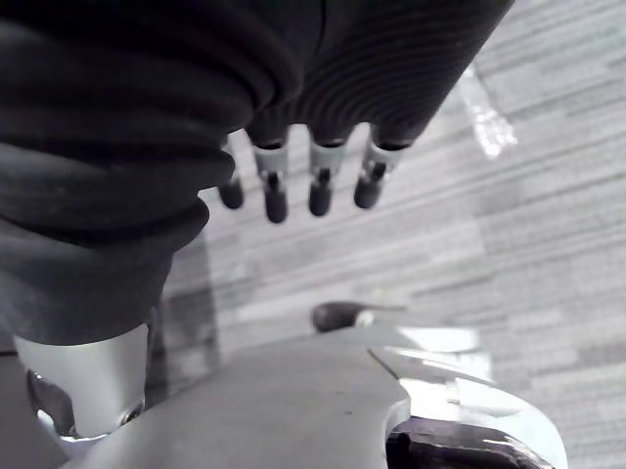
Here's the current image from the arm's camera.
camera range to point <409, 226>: 21.9 inches
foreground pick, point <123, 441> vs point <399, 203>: Point <123, 441>
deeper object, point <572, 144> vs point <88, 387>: Point <572, 144>
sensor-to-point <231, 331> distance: 24.5 inches
